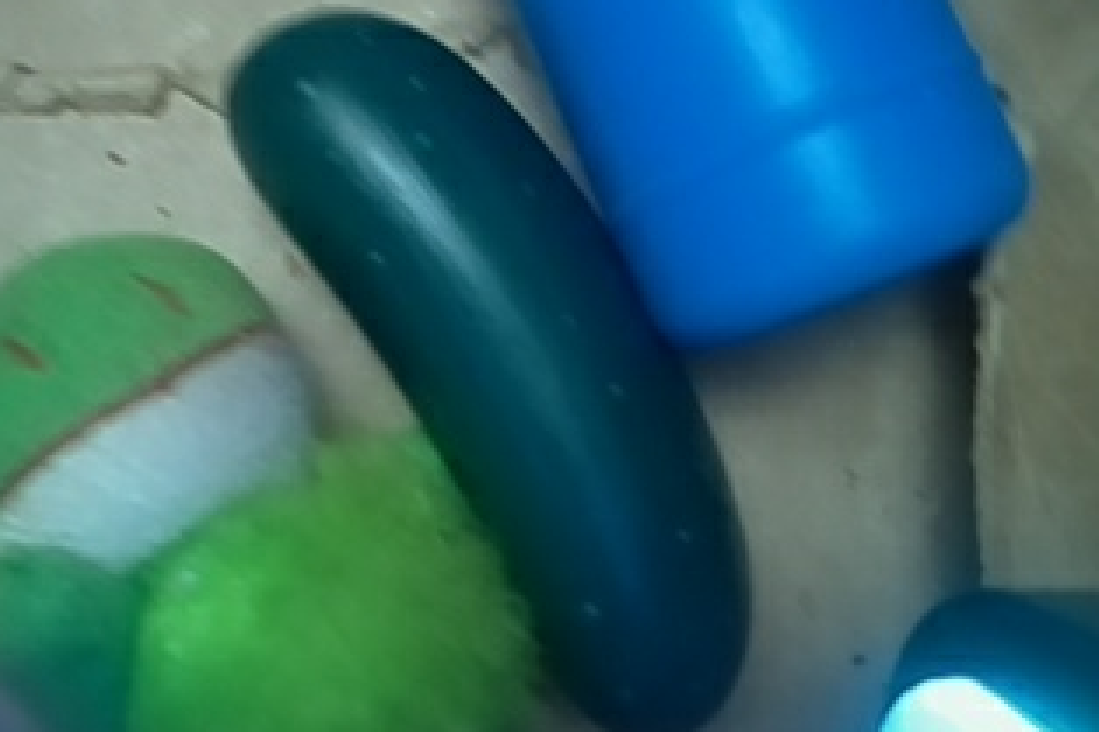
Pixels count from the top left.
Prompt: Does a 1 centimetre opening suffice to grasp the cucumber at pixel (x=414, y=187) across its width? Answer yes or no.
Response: No.

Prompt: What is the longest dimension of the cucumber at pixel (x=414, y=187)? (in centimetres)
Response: 6.8 centimetres.

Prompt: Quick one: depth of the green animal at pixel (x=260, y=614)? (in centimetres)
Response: 8.5 centimetres.

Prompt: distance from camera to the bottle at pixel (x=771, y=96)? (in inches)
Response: 3.3 inches.

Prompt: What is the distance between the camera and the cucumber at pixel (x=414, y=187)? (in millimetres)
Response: 95 millimetres.

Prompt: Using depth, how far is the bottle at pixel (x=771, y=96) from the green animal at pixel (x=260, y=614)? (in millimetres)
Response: 54 millimetres.

